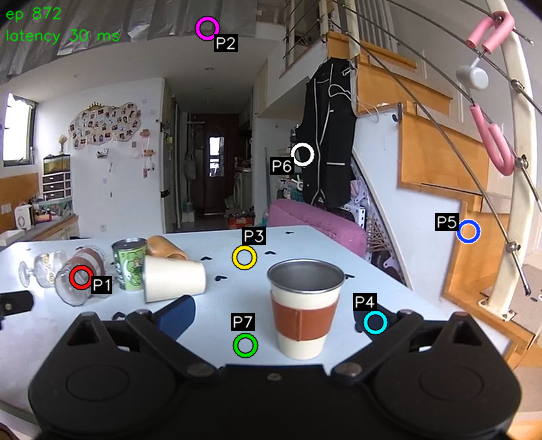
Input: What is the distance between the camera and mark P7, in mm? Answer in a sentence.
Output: I'd estimate 294 mm.
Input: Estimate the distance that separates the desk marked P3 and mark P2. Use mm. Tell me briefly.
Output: roughly 1697 mm
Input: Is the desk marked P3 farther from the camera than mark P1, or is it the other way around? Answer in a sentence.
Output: The desk marked P3, it's more distant.
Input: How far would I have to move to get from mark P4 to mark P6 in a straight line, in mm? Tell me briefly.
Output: 1185 mm or so.
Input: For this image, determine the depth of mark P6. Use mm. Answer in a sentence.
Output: Mark P6 sits about 1199 mm away.
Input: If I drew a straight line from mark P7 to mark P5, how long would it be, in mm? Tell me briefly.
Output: Around 531 mm.
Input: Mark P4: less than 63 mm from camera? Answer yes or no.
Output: No
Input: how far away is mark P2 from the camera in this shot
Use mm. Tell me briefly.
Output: Estimated at 1272 mm.
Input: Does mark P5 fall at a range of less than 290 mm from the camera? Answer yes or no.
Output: No
